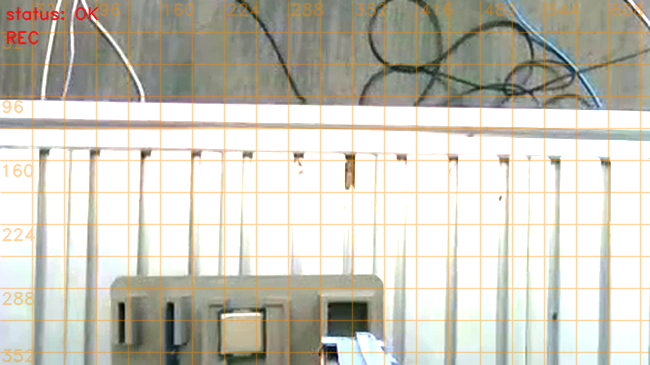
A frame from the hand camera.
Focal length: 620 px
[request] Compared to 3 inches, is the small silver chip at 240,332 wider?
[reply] No
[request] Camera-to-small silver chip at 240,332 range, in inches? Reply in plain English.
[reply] The small silver chip at 240,332 sits about 18.2 inches away.
